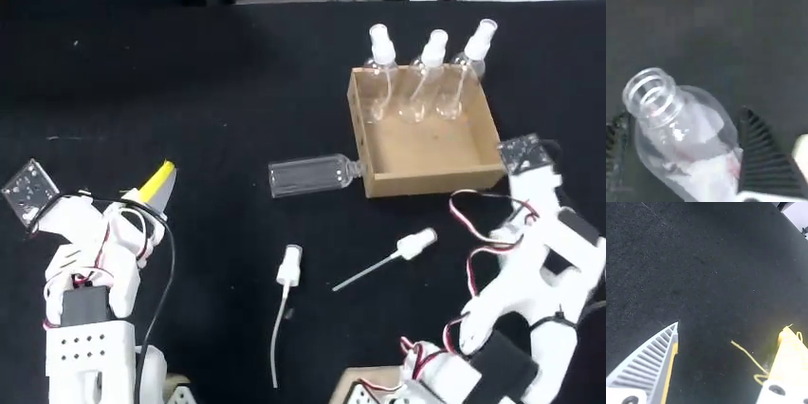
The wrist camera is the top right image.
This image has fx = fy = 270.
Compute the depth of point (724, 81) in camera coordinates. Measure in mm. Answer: ~160 mm
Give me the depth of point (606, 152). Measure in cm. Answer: ~10.1 cm
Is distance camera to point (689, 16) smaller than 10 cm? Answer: no
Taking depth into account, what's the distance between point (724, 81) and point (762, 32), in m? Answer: ~0.035 m
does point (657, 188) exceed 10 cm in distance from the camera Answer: yes
